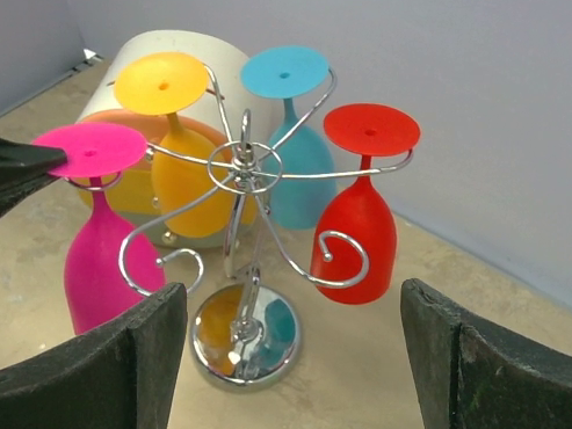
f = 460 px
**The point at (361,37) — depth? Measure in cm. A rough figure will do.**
61 cm

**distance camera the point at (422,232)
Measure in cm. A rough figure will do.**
73 cm

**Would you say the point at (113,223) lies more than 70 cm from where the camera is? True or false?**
false

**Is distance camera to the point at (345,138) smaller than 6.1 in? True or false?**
false

